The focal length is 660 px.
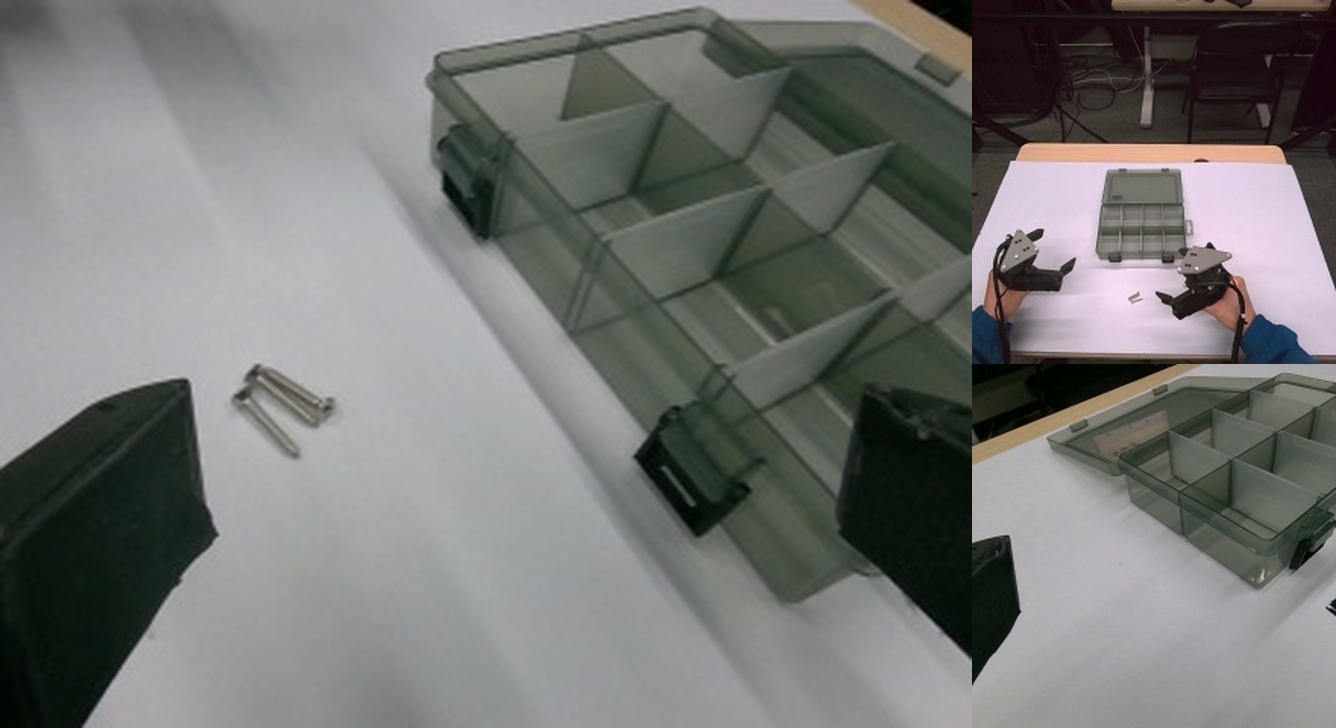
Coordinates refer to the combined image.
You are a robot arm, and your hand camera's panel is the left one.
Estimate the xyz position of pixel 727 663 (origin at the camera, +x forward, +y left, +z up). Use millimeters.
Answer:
(157, -57, -71)

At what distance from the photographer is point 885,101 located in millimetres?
321

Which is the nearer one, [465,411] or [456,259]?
[465,411]

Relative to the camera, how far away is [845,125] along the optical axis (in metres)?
0.240

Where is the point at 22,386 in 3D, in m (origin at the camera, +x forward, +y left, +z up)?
(0.175, 0.126, -0.006)

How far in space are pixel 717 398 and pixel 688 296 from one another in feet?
0.262

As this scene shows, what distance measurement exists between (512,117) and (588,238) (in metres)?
0.102

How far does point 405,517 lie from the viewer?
168 mm

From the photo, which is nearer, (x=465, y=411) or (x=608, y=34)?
(x=465, y=411)

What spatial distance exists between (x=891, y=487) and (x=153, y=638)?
14.5 centimetres

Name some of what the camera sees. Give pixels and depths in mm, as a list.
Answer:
- box (733, 259): 222 mm
- screws (280, 405): 182 mm

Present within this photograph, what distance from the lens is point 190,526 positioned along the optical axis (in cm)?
8.3

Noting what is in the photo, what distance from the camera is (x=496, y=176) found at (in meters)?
0.207

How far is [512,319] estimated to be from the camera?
212 mm

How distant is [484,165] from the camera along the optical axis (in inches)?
8.06

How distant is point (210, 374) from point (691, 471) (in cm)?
13.2

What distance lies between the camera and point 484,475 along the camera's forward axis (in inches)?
7.01

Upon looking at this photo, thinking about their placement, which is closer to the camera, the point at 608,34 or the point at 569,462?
the point at 569,462
